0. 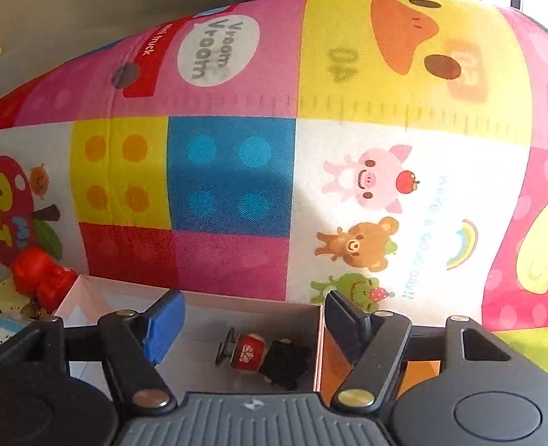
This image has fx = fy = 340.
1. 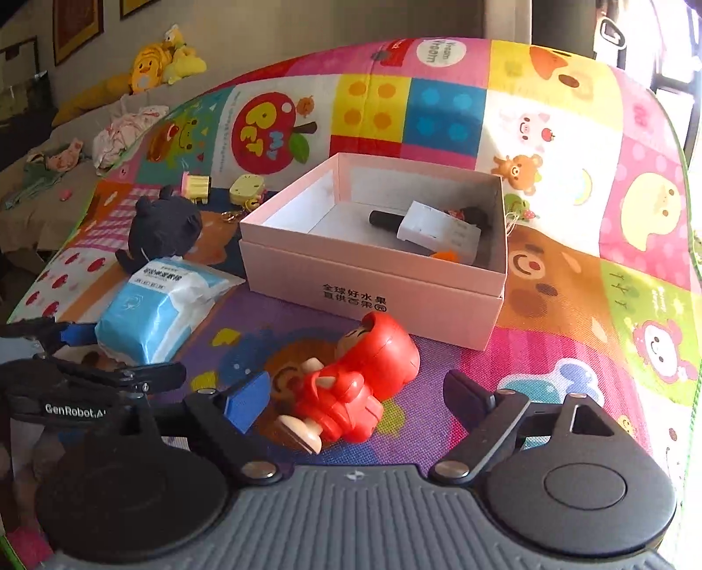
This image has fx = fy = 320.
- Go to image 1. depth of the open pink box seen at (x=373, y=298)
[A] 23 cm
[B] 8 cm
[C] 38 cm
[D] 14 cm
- A
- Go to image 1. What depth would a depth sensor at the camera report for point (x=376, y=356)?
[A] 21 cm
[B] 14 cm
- B
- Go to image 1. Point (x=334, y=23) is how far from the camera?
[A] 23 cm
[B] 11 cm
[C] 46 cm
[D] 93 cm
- D
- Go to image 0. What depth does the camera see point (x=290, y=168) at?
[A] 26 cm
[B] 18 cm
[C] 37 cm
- A
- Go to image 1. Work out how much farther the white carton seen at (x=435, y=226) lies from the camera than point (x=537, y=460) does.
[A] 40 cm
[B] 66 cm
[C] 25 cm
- C
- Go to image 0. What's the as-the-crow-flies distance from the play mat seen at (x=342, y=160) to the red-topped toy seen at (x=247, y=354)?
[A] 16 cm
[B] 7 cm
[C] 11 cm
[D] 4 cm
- A
